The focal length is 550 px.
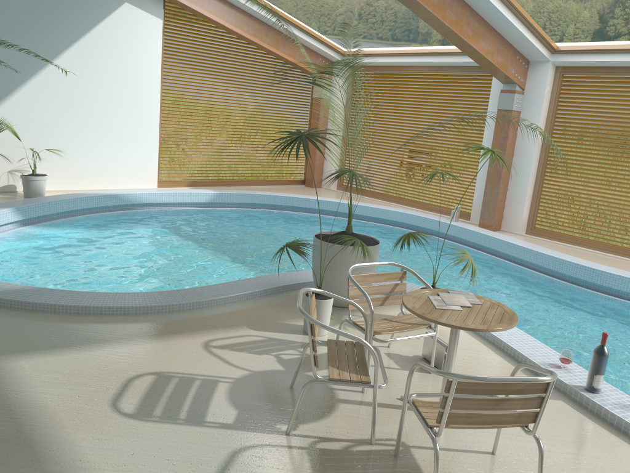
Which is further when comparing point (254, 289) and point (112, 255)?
point (112, 255)

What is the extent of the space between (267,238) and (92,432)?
19.9 feet

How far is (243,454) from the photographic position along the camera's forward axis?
9.54 feet

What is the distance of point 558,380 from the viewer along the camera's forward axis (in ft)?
13.2

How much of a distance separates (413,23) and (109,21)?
419 inches

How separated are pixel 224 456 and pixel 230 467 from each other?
0.32 feet

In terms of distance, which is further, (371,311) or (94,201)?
(94,201)

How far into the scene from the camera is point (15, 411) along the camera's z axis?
3.09 meters

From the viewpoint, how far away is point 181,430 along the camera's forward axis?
306cm

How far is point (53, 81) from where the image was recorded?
9.40 metres

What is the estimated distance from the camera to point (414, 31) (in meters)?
17.4

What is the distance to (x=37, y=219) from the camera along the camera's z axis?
335 inches

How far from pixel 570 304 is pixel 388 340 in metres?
4.30

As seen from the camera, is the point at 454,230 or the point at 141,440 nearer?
the point at 141,440

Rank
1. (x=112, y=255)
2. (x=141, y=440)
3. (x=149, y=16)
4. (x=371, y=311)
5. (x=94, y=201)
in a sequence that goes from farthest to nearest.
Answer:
(x=149, y=16), (x=94, y=201), (x=112, y=255), (x=371, y=311), (x=141, y=440)

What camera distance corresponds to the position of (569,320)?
20.9ft

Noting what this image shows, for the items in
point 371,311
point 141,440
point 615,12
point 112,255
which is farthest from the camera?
point 615,12

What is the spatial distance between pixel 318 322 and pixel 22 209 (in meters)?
6.73

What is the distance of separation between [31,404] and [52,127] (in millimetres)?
7613

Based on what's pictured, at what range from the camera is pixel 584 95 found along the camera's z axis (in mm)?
9468

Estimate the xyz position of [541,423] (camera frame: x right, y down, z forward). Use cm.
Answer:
(146, 120, 351)

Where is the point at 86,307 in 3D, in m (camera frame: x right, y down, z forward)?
(-1.89, 0.58, 4.51)

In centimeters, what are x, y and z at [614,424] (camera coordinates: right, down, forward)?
(195, 123, 356)
